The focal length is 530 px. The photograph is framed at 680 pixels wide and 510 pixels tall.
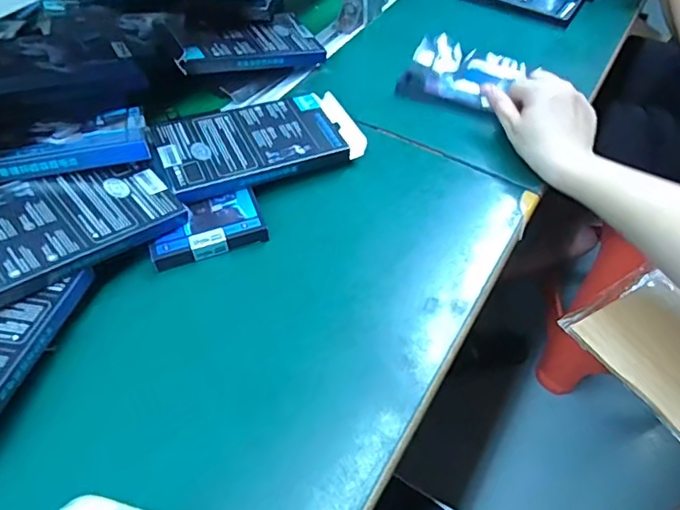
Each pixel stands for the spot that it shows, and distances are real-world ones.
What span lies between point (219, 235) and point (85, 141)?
13.7cm

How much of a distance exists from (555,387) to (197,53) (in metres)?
0.94

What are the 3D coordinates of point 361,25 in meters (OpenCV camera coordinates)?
(0.029, -0.300, 0.681)

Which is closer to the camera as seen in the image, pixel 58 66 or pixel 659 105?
pixel 58 66

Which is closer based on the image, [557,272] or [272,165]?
[272,165]

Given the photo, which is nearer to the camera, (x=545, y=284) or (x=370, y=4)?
(x=370, y=4)

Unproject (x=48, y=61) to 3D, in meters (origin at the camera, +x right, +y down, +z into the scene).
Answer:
(-0.276, -0.185, 0.516)

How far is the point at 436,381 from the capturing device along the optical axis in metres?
0.39

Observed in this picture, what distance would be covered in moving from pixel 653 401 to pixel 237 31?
54.7 cm

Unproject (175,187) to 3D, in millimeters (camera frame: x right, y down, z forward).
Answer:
(-138, -57, 456)

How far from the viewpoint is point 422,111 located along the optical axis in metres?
0.58

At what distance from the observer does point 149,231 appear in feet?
1.43

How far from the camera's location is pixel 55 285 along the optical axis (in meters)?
0.40

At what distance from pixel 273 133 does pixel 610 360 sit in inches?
14.18

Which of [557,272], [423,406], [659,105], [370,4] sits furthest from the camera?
[557,272]

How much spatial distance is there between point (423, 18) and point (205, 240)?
0.44 meters

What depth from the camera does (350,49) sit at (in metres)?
0.66

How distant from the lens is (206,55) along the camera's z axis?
0.55 meters

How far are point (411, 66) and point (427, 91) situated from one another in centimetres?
4.2

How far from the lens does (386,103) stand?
0.58 metres

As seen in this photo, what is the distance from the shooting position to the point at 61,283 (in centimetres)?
40.3

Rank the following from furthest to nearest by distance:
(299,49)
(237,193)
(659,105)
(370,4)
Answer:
1. (659,105)
2. (370,4)
3. (299,49)
4. (237,193)

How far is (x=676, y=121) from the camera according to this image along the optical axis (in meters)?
0.75
